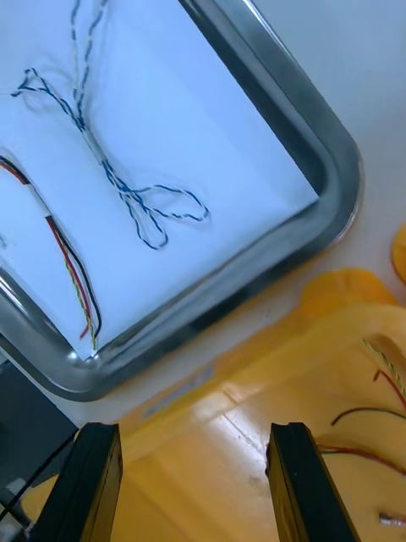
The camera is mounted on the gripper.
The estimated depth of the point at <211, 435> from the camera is 0.270 m.
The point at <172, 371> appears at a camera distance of 0.256 m.
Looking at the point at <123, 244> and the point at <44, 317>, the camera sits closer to the point at <123, 244>.
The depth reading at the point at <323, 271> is 0.201 m.
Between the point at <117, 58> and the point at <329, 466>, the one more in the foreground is the point at <117, 58>.
